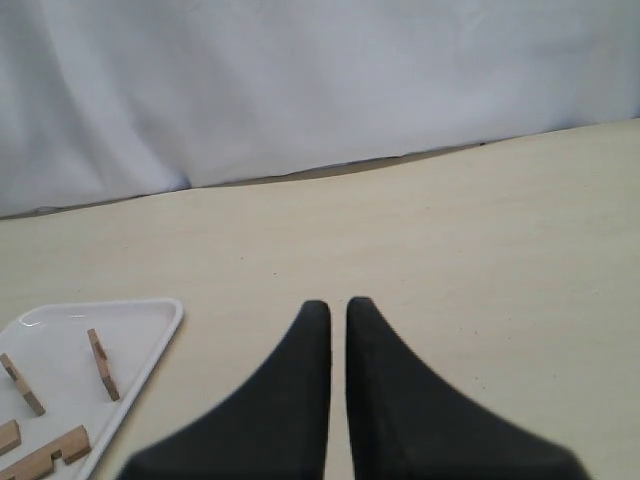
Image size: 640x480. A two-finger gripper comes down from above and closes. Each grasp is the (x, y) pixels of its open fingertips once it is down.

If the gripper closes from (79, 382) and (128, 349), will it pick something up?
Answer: Yes

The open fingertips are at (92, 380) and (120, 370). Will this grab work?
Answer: Yes

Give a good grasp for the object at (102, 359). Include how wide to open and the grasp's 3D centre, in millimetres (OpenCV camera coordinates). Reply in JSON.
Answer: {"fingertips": [[87, 376], [121, 358]], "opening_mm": 29, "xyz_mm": [-185, 128, 429]}

